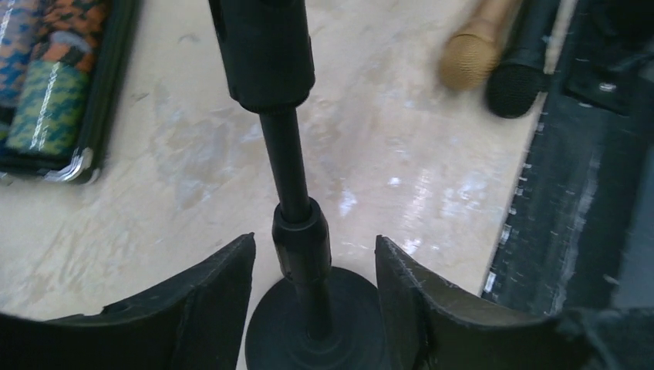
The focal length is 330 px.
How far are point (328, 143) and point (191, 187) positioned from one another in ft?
0.41

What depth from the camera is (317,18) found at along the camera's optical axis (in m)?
0.32

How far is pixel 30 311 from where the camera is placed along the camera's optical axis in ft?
0.83

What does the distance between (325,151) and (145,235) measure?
0.17m

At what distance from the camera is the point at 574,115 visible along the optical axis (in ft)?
1.06

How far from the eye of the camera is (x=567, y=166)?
31.4 cm

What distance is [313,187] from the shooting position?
11.50 inches

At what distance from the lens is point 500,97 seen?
29.7 cm

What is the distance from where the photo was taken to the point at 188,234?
275mm

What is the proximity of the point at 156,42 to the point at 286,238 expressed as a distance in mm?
282

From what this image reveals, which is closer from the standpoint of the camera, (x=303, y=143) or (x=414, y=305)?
(x=414, y=305)

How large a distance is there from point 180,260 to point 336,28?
25.5 cm

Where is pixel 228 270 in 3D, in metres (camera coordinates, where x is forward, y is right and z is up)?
(0.107, -0.033, -0.027)

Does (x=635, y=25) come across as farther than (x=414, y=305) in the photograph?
Yes

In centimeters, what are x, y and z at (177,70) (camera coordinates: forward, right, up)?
(29.9, -14.0, 10.6)

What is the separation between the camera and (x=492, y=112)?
1.053ft

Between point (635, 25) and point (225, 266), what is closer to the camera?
point (225, 266)
